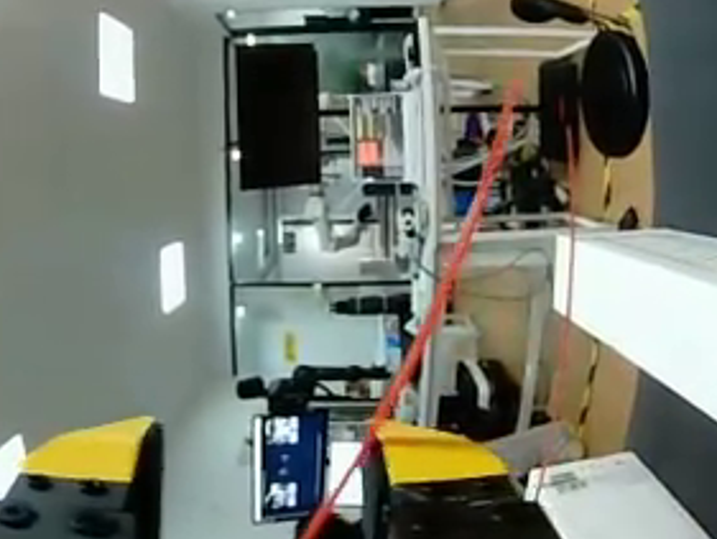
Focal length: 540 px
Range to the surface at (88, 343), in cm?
About 309.0 cm
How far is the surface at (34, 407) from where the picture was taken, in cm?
About 242.4 cm
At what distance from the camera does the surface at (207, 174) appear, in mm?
About 5617 mm
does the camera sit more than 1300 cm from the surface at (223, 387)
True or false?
False
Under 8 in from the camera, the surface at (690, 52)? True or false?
False
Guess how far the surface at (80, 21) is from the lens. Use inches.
About 107.3 in
